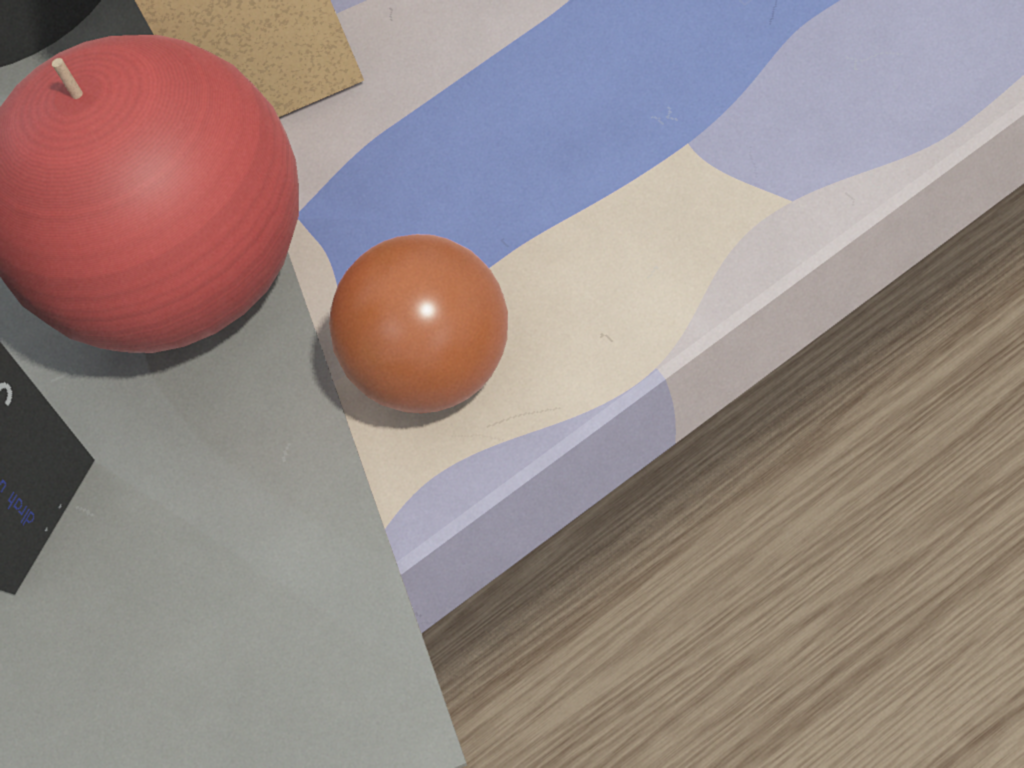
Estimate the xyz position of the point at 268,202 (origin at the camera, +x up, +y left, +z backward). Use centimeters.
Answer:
(4.1, 5.5, -41.2)

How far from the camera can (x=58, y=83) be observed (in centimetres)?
40.7

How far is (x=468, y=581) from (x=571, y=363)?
5.5cm

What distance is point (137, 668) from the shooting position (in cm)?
39.8

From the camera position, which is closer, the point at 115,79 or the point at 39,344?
the point at 115,79

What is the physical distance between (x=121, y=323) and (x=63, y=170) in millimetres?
37

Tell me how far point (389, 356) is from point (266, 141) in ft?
0.202

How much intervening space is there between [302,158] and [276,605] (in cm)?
13.1

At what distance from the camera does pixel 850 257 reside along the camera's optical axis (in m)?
0.425

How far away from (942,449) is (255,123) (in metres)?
0.793

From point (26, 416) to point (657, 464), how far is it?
794mm

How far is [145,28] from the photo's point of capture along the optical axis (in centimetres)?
51.7

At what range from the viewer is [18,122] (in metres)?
0.405

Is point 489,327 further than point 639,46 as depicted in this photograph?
No

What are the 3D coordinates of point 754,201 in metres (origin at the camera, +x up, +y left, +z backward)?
(0.043, -0.057, -0.431)

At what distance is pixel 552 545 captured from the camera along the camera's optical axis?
1.158 m

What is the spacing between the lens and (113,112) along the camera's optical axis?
39.8 centimetres

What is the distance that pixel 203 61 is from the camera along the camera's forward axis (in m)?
0.415

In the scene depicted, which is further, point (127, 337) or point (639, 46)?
point (639, 46)

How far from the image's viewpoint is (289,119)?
48.4 centimetres

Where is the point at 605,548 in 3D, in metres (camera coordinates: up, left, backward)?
(-0.103, -0.059, -1.148)
